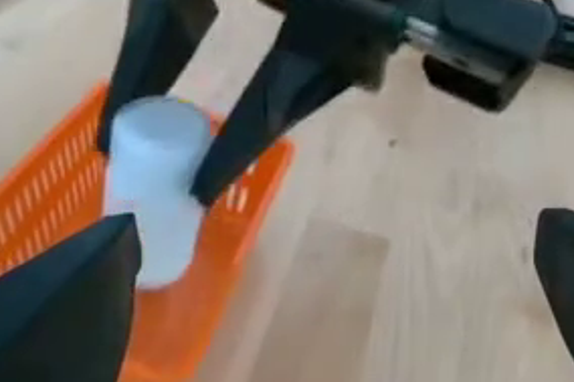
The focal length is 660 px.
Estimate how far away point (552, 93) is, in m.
0.553
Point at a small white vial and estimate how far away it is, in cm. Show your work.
Location: (158, 197)
Opposite edges: (146, 288), (163, 95)
Apparent span = √((163 - 146)² + (288 - 95)²) = 194 px
Real span ≈ 6.6 cm
Distance from the camera = focal length × real span / apparent span = 660 × 6.6 / 194 = 22.5 cm
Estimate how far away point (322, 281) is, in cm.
35.1
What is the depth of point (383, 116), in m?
0.483
